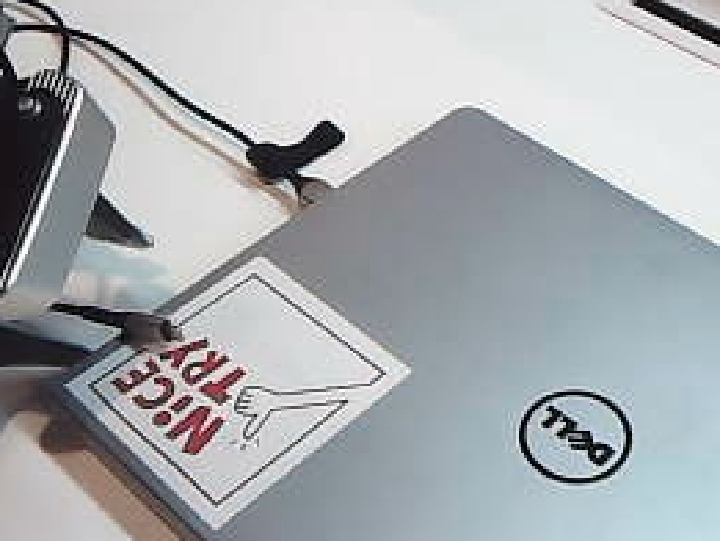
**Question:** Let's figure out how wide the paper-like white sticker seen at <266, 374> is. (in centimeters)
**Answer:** 9.1 centimetres

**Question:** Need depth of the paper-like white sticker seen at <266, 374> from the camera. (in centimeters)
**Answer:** 46.7 centimetres

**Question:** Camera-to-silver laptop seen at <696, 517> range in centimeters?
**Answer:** 42.4 centimetres

